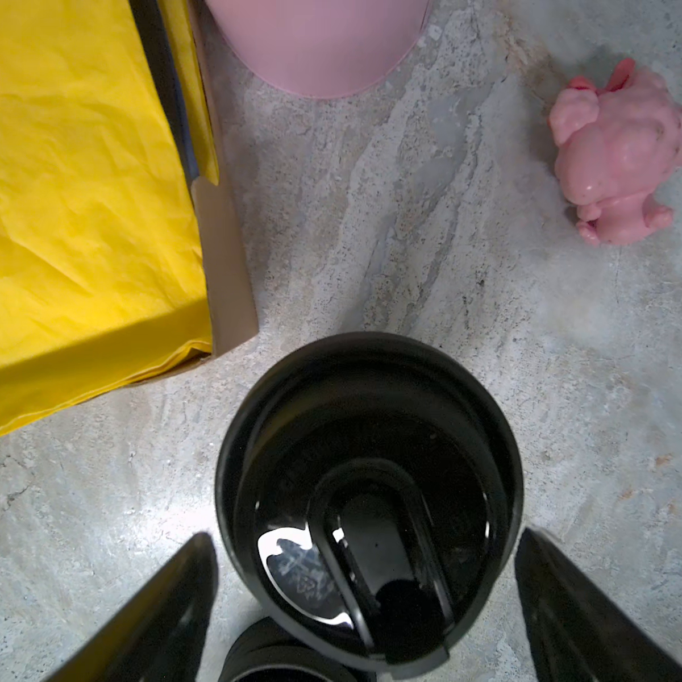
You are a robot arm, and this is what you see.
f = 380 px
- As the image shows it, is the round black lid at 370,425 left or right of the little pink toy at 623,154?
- Left.
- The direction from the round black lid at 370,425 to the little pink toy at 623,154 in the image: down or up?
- Up.
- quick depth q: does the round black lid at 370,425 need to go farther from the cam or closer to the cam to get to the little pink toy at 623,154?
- Farther.
